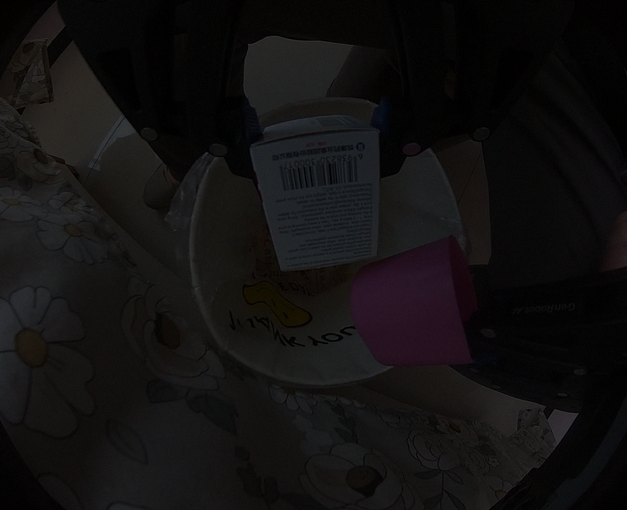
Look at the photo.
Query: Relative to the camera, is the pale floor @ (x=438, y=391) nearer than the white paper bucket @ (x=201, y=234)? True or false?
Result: False.
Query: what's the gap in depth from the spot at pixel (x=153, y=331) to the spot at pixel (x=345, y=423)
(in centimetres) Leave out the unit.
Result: 4.4
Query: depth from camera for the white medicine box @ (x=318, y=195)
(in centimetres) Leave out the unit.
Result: 8.3
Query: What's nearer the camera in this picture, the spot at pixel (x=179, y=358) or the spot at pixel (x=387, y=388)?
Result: spot at pixel (x=179, y=358)
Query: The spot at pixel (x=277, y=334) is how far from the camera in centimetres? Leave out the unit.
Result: 24.5
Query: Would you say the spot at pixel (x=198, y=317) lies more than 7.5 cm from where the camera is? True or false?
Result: True.
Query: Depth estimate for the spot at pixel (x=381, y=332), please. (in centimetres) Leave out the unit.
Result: 10.7
